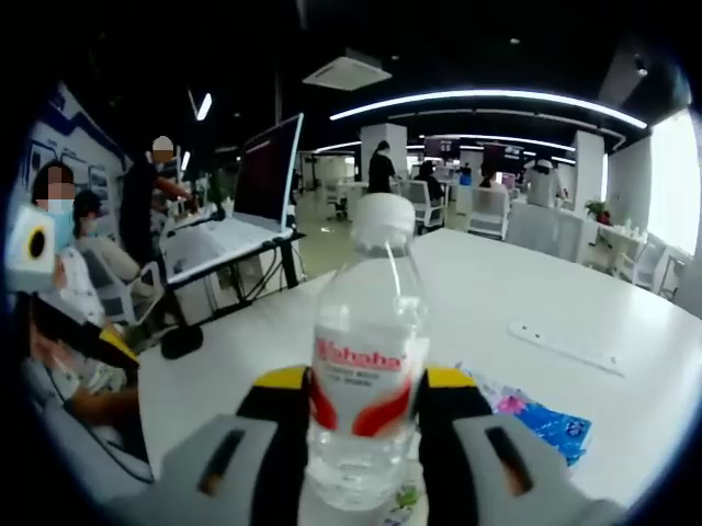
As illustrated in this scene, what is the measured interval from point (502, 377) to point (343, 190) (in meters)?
4.562

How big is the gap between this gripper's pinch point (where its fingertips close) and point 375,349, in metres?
0.049

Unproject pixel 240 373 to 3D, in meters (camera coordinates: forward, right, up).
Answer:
(0.289, -0.185, -0.165)

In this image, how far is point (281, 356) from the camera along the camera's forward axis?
12.95 inches

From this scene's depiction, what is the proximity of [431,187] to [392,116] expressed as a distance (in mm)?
3858

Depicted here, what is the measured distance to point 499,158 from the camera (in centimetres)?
247.2

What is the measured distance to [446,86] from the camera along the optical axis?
9.354ft

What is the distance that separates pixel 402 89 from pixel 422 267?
430.7cm

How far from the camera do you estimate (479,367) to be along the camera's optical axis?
11.35 inches

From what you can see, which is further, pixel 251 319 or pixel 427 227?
pixel 427 227

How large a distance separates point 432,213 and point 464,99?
10.287 ft

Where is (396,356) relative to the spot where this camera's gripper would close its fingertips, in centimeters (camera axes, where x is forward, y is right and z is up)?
(-4.2, 0.3, 1.9)

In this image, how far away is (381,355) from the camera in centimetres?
8.5

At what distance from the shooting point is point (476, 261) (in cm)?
65.8

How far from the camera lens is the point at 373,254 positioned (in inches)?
4.22

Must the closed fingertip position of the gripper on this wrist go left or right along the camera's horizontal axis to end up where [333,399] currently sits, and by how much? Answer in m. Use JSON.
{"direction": "left", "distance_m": 0.023}

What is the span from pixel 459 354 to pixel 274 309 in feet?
1.200

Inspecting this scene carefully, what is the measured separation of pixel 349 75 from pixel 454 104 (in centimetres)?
293.6

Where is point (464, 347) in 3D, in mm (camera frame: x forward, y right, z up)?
(331, 168, -134)

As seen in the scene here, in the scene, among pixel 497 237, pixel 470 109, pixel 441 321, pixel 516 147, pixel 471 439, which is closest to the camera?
pixel 471 439

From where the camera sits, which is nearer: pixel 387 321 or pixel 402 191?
pixel 387 321

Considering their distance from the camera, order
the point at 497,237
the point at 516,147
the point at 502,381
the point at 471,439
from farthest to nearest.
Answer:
the point at 516,147
the point at 497,237
the point at 502,381
the point at 471,439

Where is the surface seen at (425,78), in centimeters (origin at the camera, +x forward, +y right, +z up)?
(275.5, 105.0, 311.1)

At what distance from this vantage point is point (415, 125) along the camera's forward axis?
5.452m

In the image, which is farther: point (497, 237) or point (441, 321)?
point (497, 237)

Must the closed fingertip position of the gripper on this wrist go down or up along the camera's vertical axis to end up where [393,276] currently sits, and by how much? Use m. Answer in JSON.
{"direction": "up", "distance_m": 0.051}

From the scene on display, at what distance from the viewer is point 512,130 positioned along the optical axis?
4.084 metres
